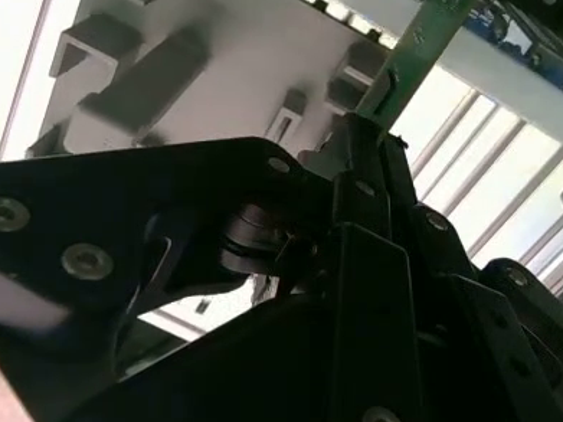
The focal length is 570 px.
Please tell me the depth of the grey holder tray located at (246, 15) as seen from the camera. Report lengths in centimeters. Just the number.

36.6

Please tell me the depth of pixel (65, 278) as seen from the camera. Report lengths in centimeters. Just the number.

7.4

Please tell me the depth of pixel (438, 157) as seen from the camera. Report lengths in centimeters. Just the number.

40.4

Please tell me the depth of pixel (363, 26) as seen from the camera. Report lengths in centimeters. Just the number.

36.3

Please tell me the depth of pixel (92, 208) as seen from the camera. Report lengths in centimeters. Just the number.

8.6

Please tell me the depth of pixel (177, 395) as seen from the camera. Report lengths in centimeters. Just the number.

6.8

